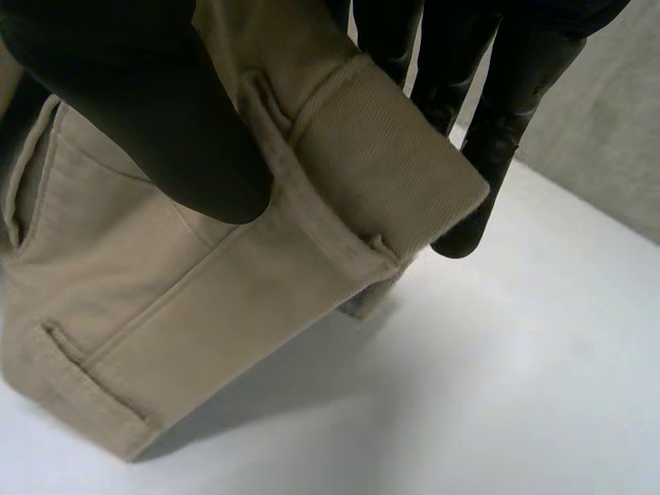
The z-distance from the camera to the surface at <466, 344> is 27.0 cm.
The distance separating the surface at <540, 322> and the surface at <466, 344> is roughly 7.8 cm.
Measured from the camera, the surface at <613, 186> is 55.3 cm away.
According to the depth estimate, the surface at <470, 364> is 26.1 cm from the camera.
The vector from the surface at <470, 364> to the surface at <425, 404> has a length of 4.5 cm.
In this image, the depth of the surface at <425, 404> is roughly 23.8 cm.
